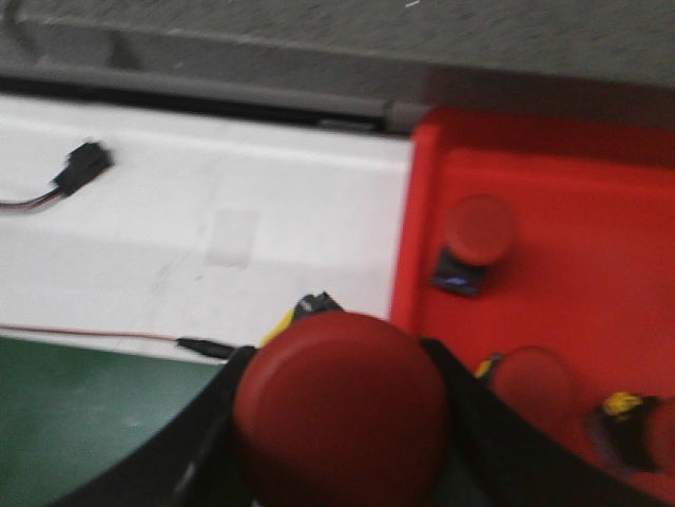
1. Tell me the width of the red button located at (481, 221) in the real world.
3.4 centimeters.
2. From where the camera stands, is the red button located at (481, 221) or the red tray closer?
The red button.
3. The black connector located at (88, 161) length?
4.1 centimeters.
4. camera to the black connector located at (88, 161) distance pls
36.9 centimeters.
